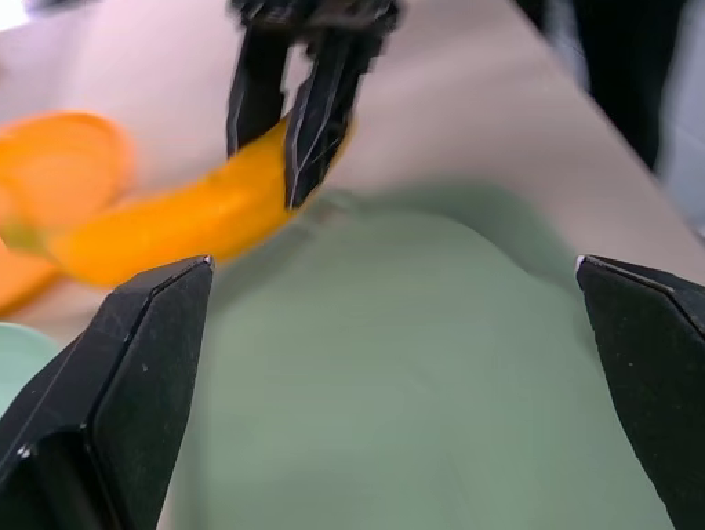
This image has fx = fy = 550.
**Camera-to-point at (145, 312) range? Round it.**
about 7cm

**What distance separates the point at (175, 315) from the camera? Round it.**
about 8cm

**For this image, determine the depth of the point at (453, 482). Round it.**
about 20cm

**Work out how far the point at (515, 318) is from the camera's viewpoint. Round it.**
about 24cm

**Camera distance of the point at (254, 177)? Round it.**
about 22cm

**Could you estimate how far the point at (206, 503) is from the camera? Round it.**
about 22cm

